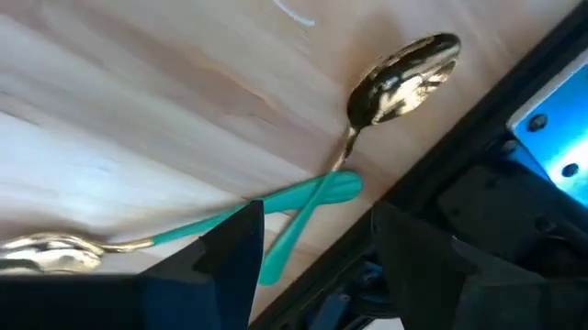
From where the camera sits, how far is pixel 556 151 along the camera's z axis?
0.153 meters

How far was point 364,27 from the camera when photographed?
120mm

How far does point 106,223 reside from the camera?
0.145 m

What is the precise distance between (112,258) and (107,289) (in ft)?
0.479

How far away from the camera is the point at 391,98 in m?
0.133

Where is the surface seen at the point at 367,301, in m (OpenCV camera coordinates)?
(0.051, 0.092, 0.201)

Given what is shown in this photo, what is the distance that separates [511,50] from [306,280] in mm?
174

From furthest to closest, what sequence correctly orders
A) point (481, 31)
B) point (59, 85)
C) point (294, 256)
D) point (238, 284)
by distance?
point (294, 256) → point (481, 31) → point (59, 85) → point (238, 284)

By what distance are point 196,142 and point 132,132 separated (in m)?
0.025

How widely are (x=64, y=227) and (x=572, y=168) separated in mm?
263

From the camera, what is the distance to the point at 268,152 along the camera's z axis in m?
0.144

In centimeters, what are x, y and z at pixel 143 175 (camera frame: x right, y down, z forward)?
(-6.7, 0.5, 13.5)

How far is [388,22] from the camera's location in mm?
121

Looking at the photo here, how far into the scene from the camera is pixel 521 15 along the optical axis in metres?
0.133

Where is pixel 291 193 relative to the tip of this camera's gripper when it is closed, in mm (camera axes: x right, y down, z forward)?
(-11, -3, 49)

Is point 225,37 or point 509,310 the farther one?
point 225,37

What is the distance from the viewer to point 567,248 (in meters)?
0.106

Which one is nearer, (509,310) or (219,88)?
(509,310)

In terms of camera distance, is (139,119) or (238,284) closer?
(238,284)

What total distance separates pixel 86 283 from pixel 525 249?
0.140 metres

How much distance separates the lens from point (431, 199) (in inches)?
6.11

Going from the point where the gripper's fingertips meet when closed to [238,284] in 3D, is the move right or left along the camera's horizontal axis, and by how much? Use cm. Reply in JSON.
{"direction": "left", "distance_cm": 2.3}

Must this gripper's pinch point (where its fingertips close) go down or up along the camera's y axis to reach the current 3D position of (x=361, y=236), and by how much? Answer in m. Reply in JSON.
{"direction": "down", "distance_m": 0.027}

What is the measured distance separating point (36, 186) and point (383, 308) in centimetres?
20.6

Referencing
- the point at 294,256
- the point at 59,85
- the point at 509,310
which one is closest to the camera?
the point at 509,310

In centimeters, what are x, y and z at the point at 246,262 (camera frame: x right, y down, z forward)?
(-1.2, 2.6, 7.9)

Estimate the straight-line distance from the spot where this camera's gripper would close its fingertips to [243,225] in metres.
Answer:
0.037
